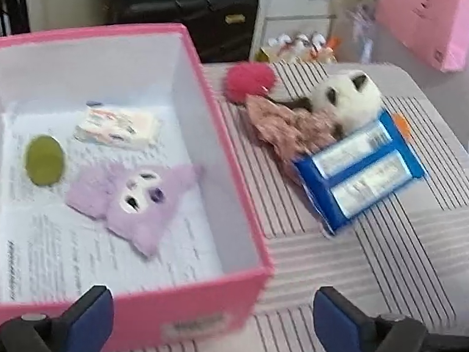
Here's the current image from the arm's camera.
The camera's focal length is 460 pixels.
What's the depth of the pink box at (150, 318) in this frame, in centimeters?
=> about 28.9 cm
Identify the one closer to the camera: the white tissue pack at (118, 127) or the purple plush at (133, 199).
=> the purple plush
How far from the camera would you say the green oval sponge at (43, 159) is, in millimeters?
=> about 414 mm
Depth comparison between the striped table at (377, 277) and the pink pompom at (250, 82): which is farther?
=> the pink pompom
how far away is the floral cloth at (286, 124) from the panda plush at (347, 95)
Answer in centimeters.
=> about 8.1 cm
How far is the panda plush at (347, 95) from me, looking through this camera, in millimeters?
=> about 490 mm
